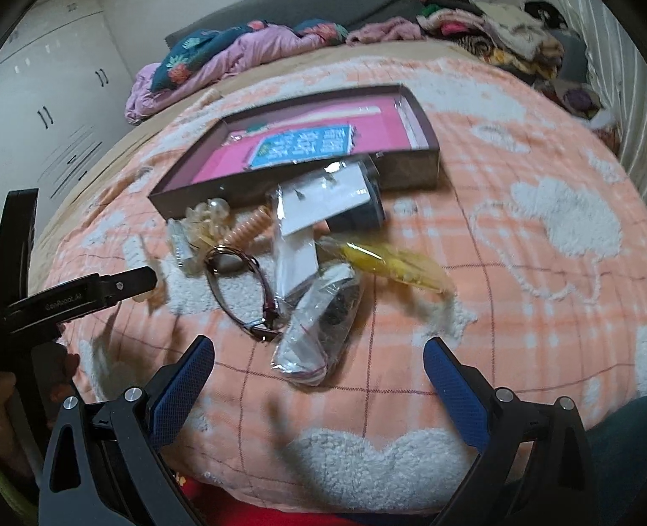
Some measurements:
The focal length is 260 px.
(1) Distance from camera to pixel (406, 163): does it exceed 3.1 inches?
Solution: yes
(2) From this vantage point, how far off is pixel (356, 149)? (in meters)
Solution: It's 0.263 meters away.
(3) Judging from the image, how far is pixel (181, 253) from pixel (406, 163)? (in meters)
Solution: It comes to 0.204 meters.
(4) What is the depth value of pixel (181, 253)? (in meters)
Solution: Somewhere near 0.206 meters.
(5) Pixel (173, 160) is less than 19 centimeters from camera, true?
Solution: no
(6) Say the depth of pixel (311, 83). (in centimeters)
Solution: 52.4 centimeters from the camera.
